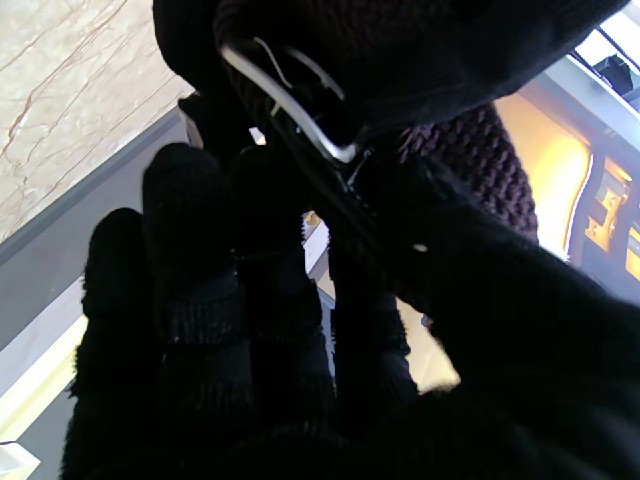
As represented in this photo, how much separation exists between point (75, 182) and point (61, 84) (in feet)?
0.532

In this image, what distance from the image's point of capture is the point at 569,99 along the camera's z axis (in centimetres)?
90.3

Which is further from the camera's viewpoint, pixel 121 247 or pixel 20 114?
pixel 20 114

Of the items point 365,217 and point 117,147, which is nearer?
point 365,217

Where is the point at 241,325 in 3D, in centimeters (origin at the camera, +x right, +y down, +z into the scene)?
(-1.8, 2.0, 8.3)

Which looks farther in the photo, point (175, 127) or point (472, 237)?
point (175, 127)

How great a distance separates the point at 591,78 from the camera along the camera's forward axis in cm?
96.1

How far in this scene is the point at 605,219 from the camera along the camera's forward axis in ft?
2.599

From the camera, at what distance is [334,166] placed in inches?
3.86

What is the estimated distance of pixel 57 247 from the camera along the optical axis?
1.211 ft

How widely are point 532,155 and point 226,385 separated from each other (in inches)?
33.75

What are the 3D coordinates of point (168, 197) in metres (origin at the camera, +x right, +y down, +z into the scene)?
(-0.033, -0.009, 0.077)

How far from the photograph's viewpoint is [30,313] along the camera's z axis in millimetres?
336

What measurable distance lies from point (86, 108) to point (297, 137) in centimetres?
31.7

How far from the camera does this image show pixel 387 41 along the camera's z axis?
92 mm

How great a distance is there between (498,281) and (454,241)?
0.038 ft

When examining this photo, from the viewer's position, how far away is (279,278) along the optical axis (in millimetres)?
102
